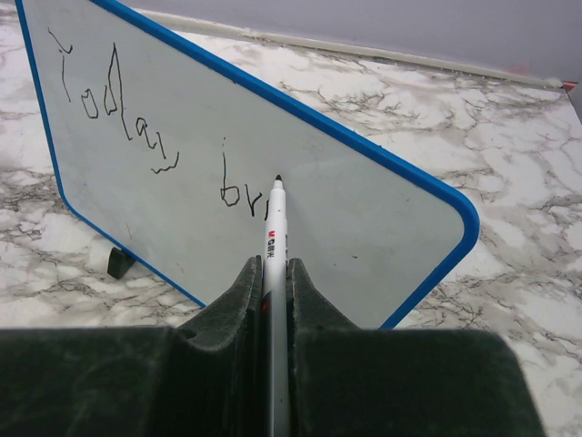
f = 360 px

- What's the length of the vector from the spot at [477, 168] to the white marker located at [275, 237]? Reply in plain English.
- The Euclidean distance from the spot at [477, 168] to the white marker located at [275, 237] measures 405 millimetres.
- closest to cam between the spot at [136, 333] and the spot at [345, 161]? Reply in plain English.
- Between the spot at [345, 161] and the spot at [136, 333], the nearer to the camera turns out to be the spot at [136, 333].
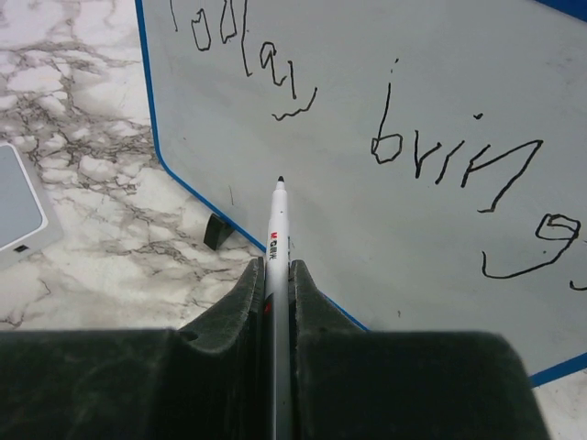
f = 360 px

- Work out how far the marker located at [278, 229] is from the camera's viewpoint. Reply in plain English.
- The z-distance from the camera to the marker located at [278, 229] is 156 millimetres.
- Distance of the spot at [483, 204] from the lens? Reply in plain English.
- The distance from the camera to the spot at [483, 204] is 144 millimetres.
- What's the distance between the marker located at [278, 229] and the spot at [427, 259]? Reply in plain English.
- The estimated distance from the spot at [427, 259] to the marker located at [278, 229] is 77 millimetres.
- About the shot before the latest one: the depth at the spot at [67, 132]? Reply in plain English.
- The photo places the spot at [67, 132] at a depth of 268 millimetres.
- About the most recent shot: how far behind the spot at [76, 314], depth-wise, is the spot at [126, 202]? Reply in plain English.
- Subtracting the depth of the spot at [76, 314] from that of the spot at [126, 202] gives 43 millimetres.
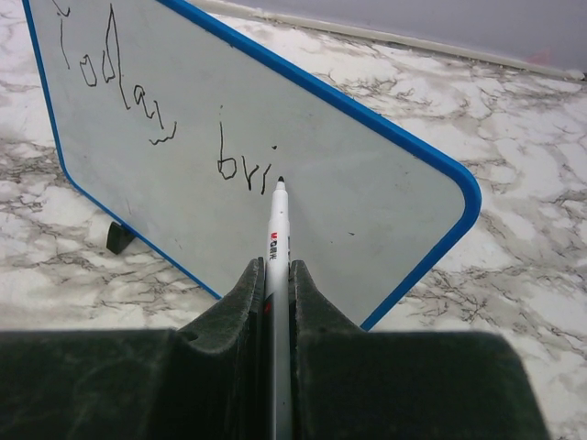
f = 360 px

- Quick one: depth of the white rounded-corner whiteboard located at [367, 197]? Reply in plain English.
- The distance from the camera to the white rounded-corner whiteboard located at [367, 197] is 174 millimetres.
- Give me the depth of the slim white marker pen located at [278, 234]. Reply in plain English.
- In camera coordinates, the slim white marker pen located at [278, 234] has a depth of 155 millimetres.
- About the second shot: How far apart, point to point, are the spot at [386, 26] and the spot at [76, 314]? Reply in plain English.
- The distance separating the spot at [386, 26] and the spot at [76, 314] is roughly 284 millimetres.
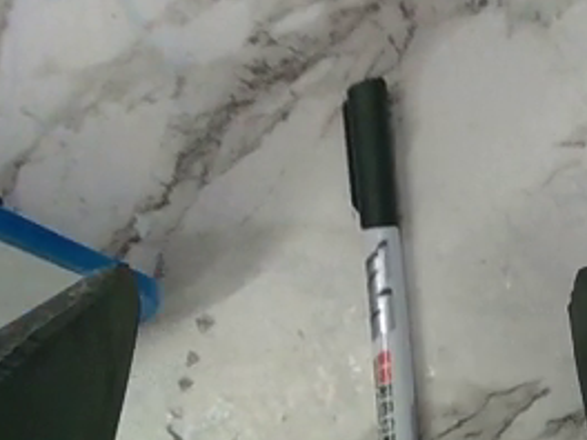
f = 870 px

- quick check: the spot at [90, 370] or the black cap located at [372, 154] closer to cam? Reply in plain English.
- Of the spot at [90, 370] and the black cap located at [372, 154], the one in front from the camera's view is the spot at [90, 370].
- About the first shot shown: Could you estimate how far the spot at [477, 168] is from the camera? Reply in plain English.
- The photo places the spot at [477, 168] at a depth of 462 millimetres.
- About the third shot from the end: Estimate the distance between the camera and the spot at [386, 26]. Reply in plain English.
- The photo places the spot at [386, 26] at a depth of 129 millimetres.
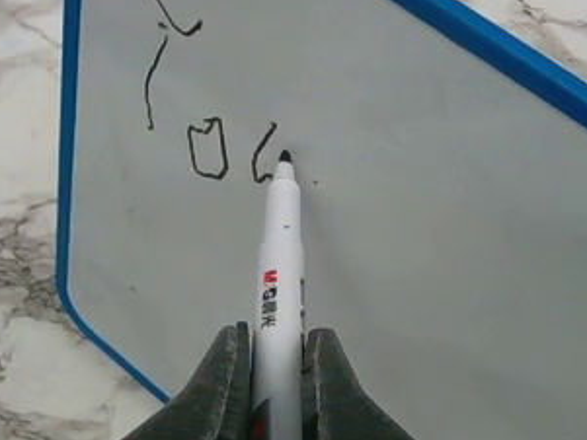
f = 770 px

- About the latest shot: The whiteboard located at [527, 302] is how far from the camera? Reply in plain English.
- The depth at the whiteboard located at [527, 302] is 169 millimetres.
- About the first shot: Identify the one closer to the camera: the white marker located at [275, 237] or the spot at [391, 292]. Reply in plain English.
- The white marker located at [275, 237] and the spot at [391, 292] differ in depth, and the closer of them is the white marker located at [275, 237].
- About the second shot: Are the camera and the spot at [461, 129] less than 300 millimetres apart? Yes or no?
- Yes.
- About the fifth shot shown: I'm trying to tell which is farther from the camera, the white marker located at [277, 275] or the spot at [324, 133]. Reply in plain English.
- Ranking the white marker located at [277, 275] and the spot at [324, 133] by depth, the farther comes out as the spot at [324, 133].
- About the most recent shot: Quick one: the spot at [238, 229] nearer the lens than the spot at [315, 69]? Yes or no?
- No.
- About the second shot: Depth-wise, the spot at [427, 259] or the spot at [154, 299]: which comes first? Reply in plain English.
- Between the spot at [427, 259] and the spot at [154, 299], the one that comes first in depth is the spot at [427, 259].
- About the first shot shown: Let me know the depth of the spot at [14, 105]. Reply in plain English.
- The range from the camera to the spot at [14, 105] is 415 millimetres.
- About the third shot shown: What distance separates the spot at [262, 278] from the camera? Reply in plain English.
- The range from the camera to the spot at [262, 278] is 124 millimetres.
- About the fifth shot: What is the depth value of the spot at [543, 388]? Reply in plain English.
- The photo places the spot at [543, 388] at a depth of 179 millimetres.
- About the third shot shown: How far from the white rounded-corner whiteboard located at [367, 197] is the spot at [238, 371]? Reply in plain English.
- A straight line from the spot at [238, 371] to the white rounded-corner whiteboard located at [367, 197] would be 122 millimetres long.
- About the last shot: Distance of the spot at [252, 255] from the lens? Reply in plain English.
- The range from the camera to the spot at [252, 255] is 221 millimetres.
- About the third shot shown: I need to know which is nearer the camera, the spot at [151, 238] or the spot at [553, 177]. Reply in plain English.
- Looking at the spot at [151, 238] and the spot at [553, 177], the camera sits closer to the spot at [151, 238].
